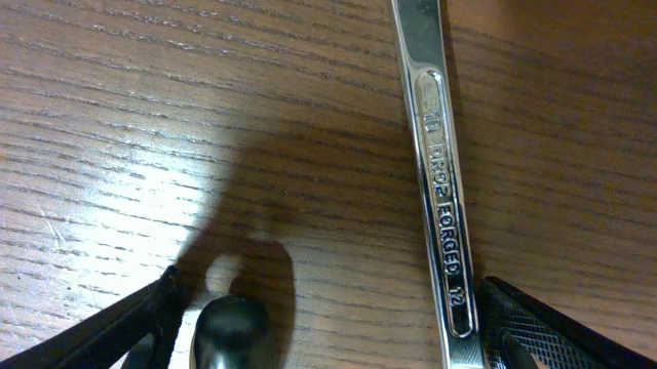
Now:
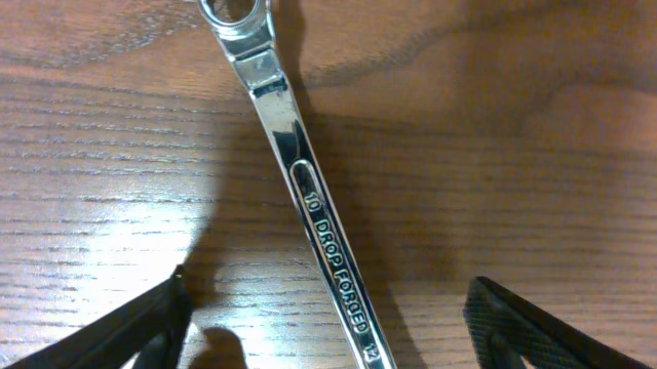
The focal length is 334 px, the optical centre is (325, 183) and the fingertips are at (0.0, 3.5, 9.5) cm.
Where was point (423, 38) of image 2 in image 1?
out of view
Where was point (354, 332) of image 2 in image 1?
[443, 271]
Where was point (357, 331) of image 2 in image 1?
[446, 271]
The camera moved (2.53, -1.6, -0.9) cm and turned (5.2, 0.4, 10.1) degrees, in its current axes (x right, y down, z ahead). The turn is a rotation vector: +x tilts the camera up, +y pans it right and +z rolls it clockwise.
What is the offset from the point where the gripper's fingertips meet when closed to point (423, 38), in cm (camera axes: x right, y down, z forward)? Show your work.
Match in image 1: out of view, so can't triangulate
Depth: about 8.8 cm
Right of the camera = (x - centre x) * depth / focal length = (423 - 325) * 8.8 / 334 = 2.6 cm
Down from the camera = (y - centre y) * depth / focal length = (38 - 183) * 8.8 / 334 = -3.8 cm
From the fingertips = (right, down, depth) - fingertips = (2.6, -3.8, 8.8) - (0.0, 3.5, 9.5) = (2.6, -7.3, -0.7) cm
Would closing now pinch that exact spot? no
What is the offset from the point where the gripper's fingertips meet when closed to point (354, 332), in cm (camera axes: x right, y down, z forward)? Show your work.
Match in image 1: (443, 271)
Lens distortion: small
Corrected for the turn = (443, 271) rotated by (-5.2, -0.4, -10.1) degrees = (460, 281)
Parallax in x = 460 - 354 = 106 px
Pixels from centre = 460 - 325 = 135 px
Depth = (focal length * move right - pixels from centre * move ahead) / parallax = (334 * 2.53 - 135 * (-0.9)) / 106 = (845.02 - (-121.5)) / 106 = 966.52 / 106 = 9.1 cm
Right of the camera = (x - centre x) * depth / focal length = (354 - 325) * 9.1 / 334 = 0.8 cm
Down from the camera = (y - centre y) * depth / focal length = (332 - 183) * 9.1 / 334 = 4.1 cm
From the fingertips = (right, down, depth) - fingertips = (0.8, 4.1, 9.1) - (0.0, 3.5, 9.5) = (0.8, 0.6, -0.4) cm
Would closing now pinch that exact spot? yes
